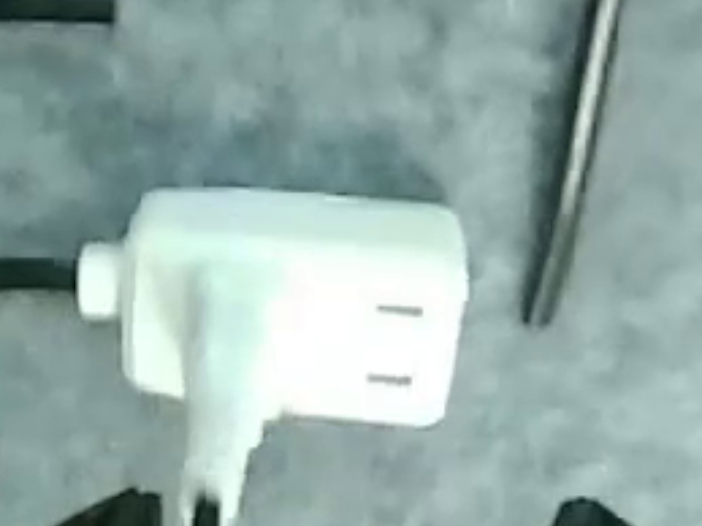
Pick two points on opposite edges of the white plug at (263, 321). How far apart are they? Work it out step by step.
Physical span ≈ 5.3 cm
Edge pixels: (135, 384), (459, 226)
Apparent span = √((459 - 135)² + (384 - 226)²) = 360 px
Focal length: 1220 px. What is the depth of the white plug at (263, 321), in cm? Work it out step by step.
Distance = focal length · physical span / apparent span = 1220 · 5.3 / 360 = 18.0 cm
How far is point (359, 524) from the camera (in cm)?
21.6
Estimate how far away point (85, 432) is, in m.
0.207
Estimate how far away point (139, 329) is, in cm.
17.5
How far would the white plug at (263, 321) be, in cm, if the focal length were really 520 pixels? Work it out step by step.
Distance = focal length · physical span / apparent span = 520 · 5.3 / 360 = 7.7 cm
